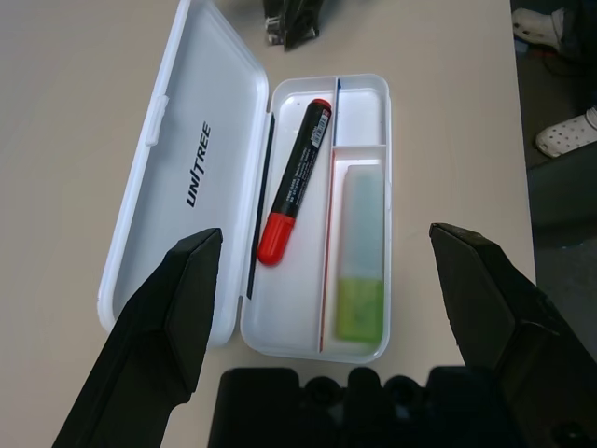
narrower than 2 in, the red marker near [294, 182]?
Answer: Yes.
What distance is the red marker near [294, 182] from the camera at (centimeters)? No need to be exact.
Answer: Approx. 24 cm.
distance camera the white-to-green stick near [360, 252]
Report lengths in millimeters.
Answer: Approx. 227 mm.
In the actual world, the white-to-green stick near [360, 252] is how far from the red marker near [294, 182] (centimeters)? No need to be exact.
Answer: Approx. 6 cm.
